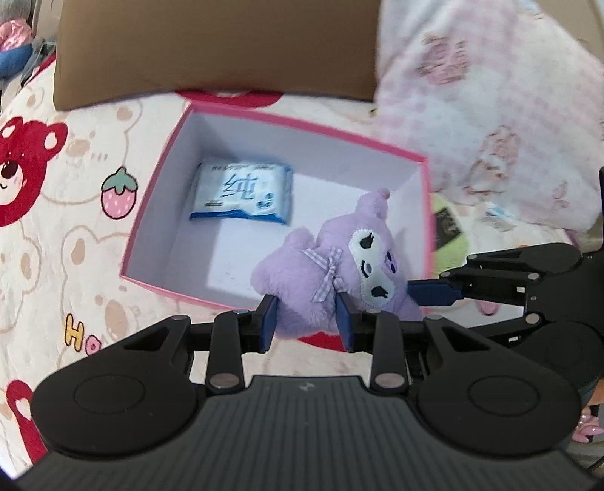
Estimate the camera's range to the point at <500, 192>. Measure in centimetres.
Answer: 40.0 centimetres
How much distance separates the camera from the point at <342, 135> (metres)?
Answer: 0.300 metres
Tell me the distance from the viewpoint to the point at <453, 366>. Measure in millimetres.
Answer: 61 millimetres
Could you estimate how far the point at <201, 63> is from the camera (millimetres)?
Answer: 341 millimetres
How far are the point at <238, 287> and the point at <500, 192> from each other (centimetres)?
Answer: 44.5 centimetres
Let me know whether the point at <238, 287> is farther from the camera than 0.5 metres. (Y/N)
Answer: N
